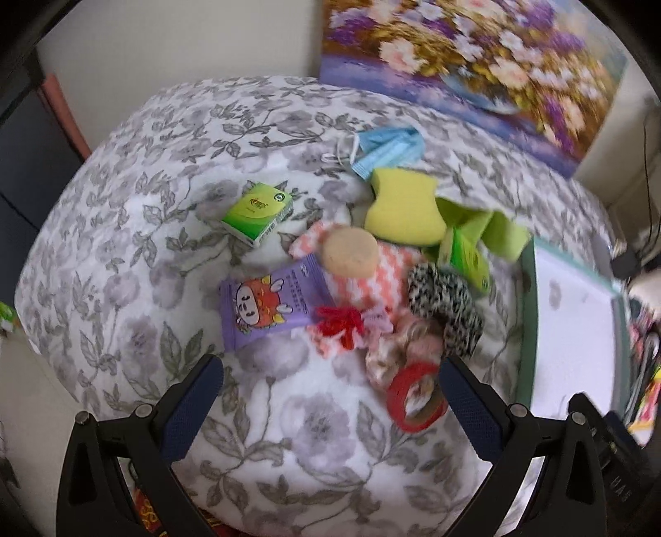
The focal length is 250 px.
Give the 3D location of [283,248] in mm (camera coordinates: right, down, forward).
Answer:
(-46, -35, 250)

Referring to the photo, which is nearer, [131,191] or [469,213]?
[469,213]

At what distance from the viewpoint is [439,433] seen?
186 mm

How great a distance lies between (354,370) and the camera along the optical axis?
0.684 ft

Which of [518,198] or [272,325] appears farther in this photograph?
[518,198]

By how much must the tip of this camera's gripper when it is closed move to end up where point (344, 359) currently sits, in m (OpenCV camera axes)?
(0.013, 0.030, 0.081)

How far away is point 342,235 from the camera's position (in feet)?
0.69

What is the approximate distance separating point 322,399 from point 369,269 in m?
0.12

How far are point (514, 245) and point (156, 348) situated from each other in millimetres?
371

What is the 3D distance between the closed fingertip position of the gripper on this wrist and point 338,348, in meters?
0.08

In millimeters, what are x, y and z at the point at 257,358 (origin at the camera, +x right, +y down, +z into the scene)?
(-63, 65, 210)

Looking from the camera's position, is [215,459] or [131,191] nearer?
[215,459]

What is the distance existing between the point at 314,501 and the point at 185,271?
0.26 metres

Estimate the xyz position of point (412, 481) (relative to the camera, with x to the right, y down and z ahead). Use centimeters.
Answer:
(7.5, 17.9, 16.8)

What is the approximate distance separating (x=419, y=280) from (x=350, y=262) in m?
0.06

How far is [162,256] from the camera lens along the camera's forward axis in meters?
0.24

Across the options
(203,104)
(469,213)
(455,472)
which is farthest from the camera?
(203,104)

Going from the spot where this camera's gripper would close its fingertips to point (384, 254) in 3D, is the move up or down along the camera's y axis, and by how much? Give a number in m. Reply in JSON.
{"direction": "up", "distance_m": 0.061}

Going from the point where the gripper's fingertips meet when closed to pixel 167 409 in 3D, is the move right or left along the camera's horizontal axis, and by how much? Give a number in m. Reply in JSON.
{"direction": "left", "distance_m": 0.053}

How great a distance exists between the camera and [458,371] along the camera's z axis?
0.289ft

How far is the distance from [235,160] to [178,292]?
0.18 m

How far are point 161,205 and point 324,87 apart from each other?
37.1 cm

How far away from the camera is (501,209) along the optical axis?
0.933 feet

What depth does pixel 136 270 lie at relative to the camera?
0.24 meters

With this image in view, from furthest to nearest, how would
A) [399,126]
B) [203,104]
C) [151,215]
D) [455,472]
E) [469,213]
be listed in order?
[203,104]
[399,126]
[151,215]
[469,213]
[455,472]

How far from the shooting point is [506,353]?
21.4 centimetres

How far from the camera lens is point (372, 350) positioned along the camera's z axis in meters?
0.19
